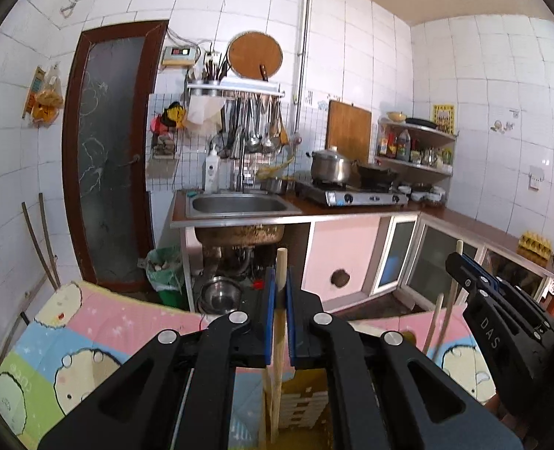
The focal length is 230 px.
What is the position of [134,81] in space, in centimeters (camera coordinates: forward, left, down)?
(94.3, 84.4, -83.6)

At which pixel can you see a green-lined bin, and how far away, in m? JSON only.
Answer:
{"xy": [165, 275], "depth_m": 1.048}

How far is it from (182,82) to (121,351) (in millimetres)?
1339

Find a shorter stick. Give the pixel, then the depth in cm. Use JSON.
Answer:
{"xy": [433, 323], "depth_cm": 15.5}

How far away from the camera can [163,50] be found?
3.034 ft

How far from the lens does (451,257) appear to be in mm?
143

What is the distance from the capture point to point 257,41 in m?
1.093

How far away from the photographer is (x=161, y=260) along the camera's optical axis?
1.236 meters

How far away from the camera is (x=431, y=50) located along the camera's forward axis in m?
1.343

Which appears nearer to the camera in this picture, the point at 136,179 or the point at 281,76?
the point at 136,179

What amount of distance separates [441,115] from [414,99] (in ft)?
1.215

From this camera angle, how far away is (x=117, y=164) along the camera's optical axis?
1.087m

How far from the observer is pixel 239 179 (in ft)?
4.401

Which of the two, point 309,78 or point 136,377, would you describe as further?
point 309,78

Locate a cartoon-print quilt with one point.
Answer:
[95, 326]

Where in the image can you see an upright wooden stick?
[281,262]

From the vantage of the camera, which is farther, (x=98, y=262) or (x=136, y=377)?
(x=98, y=262)

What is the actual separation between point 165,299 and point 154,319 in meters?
0.840

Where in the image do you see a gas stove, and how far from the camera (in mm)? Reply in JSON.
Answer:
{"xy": [364, 196], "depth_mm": 1191}

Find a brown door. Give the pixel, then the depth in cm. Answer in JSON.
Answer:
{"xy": [110, 150], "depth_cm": 104.1}

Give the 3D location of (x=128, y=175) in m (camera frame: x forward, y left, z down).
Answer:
(1.139, 0.893, -0.289)

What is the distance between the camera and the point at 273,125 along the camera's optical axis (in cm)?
130.6

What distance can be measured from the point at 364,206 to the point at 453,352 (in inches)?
40.91
